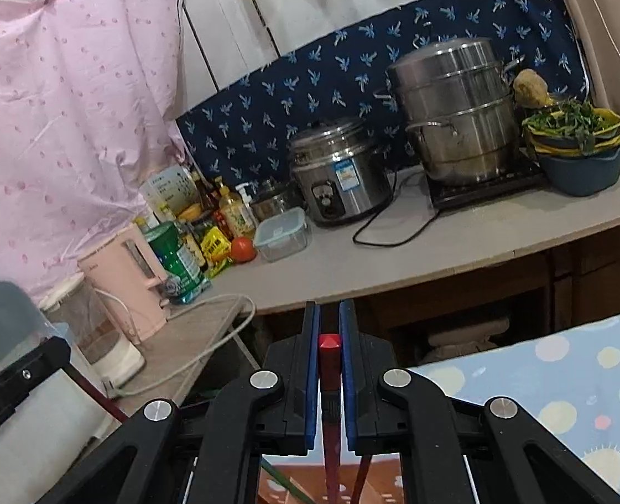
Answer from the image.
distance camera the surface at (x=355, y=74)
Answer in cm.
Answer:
96.7 centimeters
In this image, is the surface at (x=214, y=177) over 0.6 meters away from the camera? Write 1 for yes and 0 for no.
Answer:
1
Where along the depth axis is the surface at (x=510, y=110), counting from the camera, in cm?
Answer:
63.5 centimeters
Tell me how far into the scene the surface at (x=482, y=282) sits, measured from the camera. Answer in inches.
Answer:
26.7 inches
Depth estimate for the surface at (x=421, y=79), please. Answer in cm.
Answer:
63.6 centimeters
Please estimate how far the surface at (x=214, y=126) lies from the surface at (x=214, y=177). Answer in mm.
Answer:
199 millimeters
